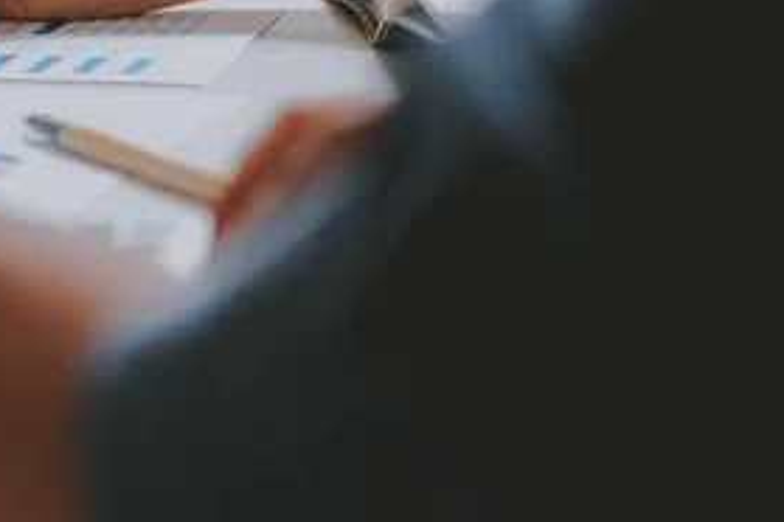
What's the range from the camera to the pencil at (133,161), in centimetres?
Approximately 91.2 centimetres
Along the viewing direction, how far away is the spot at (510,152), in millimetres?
Approximately 617 millimetres
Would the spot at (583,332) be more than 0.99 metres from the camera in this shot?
No
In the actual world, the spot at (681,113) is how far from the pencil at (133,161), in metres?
Approximately 0.338 metres
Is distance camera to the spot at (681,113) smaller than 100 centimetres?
Yes
